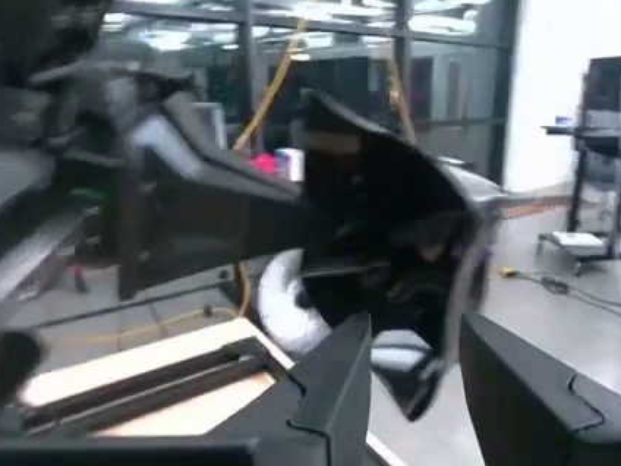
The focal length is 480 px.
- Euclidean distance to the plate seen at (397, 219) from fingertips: 6.0 centimeters
